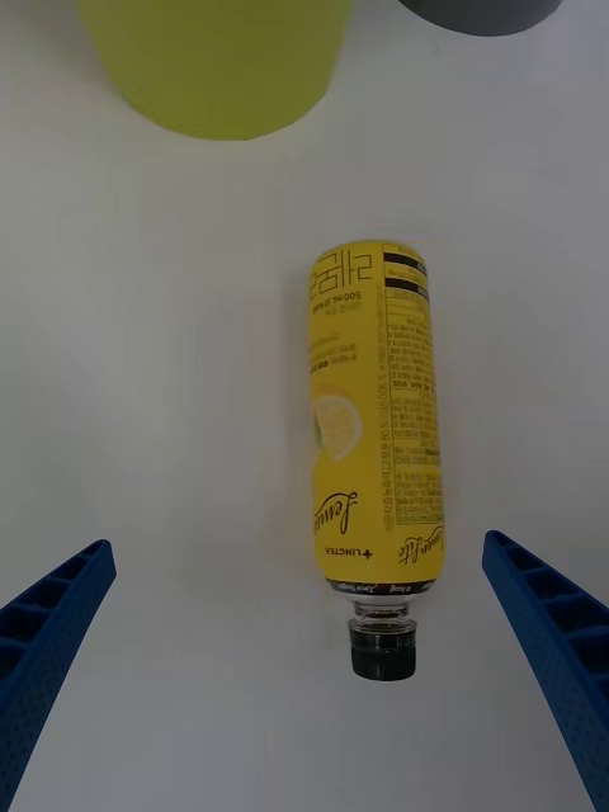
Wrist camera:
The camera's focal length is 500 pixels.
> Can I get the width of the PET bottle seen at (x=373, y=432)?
0.059m
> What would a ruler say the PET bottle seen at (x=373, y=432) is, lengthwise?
0.204m
